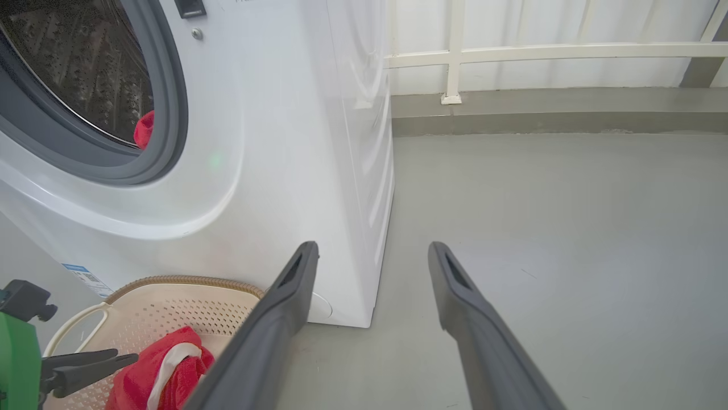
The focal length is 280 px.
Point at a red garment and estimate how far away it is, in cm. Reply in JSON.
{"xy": [145, 126], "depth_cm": 32.1}
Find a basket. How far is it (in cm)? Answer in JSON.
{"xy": [162, 303], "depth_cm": 47.4}
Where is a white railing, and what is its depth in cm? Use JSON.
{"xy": [552, 53], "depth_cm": 92.5}
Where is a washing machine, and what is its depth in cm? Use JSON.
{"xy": [259, 175], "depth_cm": 28.3}
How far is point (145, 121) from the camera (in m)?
0.32
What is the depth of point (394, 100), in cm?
115.7
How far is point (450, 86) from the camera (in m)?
1.06
